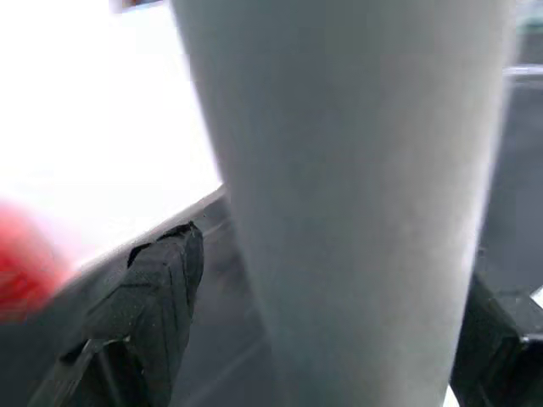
- What's the depth of point (174, 311) in this frame, in centimeters? Tell me briefly.
- About 7.3 cm.
- Depth reading at point (475, 329), in centimeters? Tell me briefly.
- It's roughly 6.4 cm from the lens.
- Depth comparison between point (179, 245) and point (348, 393): which is farther? Tell me briefly.
- Point (179, 245) is farther.
